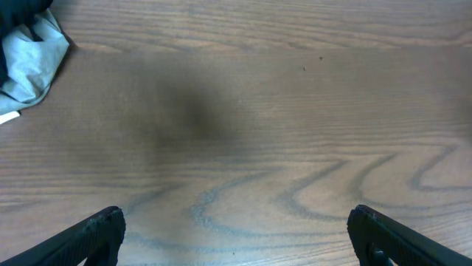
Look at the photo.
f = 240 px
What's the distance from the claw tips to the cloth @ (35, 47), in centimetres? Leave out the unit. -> 29
